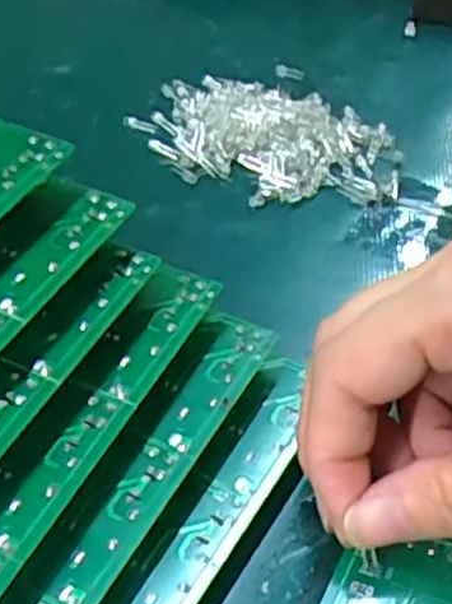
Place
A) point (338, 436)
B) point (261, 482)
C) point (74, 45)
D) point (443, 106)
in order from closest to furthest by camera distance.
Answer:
point (338, 436)
point (261, 482)
point (443, 106)
point (74, 45)

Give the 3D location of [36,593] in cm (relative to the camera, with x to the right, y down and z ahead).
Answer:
(-4.2, 6.3, 16.6)

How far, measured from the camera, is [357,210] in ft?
0.916

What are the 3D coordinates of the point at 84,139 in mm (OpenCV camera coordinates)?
(-52, -58, 306)

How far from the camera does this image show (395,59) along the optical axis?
0.336 metres

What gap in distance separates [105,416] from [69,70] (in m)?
0.195

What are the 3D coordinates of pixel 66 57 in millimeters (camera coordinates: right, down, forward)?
(-64, -97, 343)

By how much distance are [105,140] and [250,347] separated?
0.128 metres

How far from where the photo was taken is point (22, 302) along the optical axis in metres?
0.184

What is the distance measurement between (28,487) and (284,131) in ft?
0.575

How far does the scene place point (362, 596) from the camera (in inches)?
6.95

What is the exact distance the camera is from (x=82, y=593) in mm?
166

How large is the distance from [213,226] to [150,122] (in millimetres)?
62

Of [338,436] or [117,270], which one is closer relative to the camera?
[338,436]

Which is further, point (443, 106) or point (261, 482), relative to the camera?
point (443, 106)

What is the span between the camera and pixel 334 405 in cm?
17.4

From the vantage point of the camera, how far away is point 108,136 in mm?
309

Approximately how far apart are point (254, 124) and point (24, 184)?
12.5cm

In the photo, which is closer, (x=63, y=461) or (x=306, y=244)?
(x=63, y=461)

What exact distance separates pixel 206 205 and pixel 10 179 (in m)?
0.096

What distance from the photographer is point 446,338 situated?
15.9 centimetres

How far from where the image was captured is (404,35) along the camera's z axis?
346 mm

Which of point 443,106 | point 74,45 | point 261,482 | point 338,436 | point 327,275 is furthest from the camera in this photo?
point 74,45
